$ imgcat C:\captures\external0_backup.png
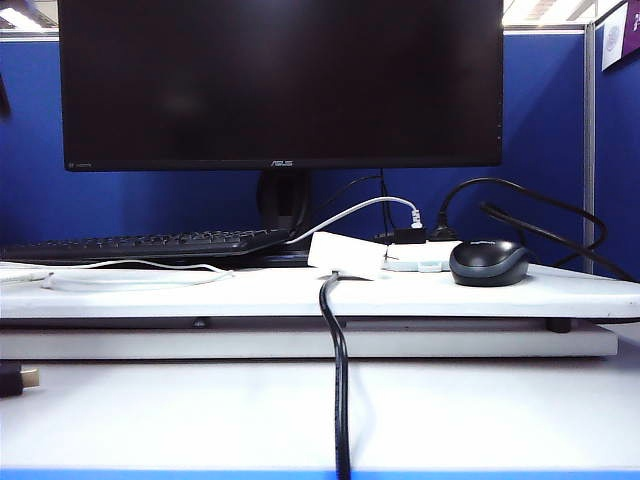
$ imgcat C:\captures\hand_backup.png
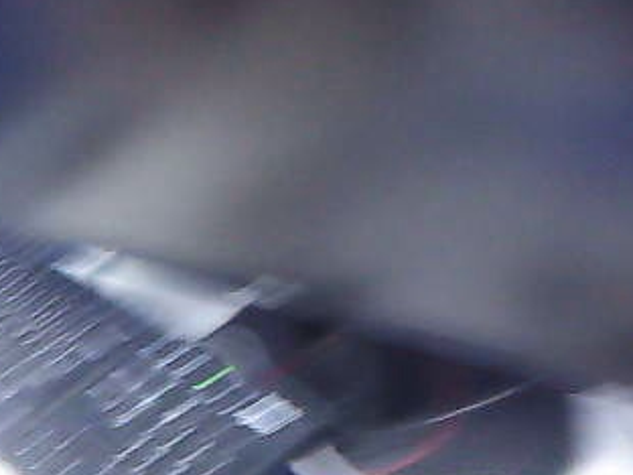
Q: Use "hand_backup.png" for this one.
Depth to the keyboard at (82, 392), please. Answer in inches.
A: 24.2 inches.
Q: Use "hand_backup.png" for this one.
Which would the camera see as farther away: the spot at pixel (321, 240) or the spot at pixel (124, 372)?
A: The spot at pixel (124, 372).
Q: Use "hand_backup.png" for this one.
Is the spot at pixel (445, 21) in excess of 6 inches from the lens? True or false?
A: True.
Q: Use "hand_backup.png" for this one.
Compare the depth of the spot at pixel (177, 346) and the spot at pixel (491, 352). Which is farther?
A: The spot at pixel (177, 346).
